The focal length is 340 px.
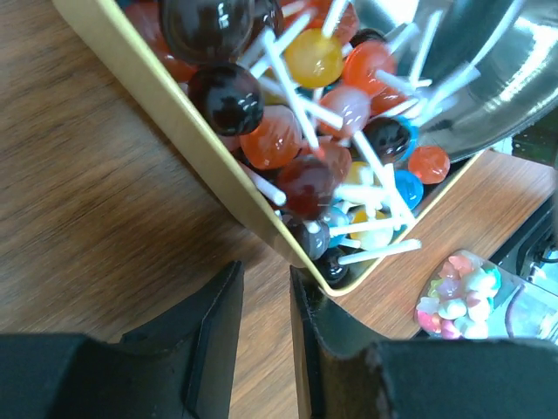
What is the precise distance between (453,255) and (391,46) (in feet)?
0.804

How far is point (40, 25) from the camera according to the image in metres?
0.080

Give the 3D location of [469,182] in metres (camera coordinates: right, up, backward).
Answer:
(0.145, 0.024, -0.264)

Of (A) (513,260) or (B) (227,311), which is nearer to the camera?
(B) (227,311)

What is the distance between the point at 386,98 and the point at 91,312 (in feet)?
0.408

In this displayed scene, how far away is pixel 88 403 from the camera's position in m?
0.035

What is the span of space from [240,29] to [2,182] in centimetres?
7.4

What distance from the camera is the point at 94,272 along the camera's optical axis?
11.4 centimetres

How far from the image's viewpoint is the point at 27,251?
99 millimetres

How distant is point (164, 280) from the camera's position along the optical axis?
0.433 ft

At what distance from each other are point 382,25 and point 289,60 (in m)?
0.059

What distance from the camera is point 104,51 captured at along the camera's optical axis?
0.255ft

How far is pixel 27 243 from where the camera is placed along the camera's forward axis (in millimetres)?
98

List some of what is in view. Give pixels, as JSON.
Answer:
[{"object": "shiny metal scoop", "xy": [493, 78]}]

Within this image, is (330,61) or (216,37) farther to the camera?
(330,61)

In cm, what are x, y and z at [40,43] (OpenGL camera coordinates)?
(-5.9, 4.1, -8.2)

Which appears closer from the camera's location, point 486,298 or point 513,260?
point 486,298

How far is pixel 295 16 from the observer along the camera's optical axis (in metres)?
0.093
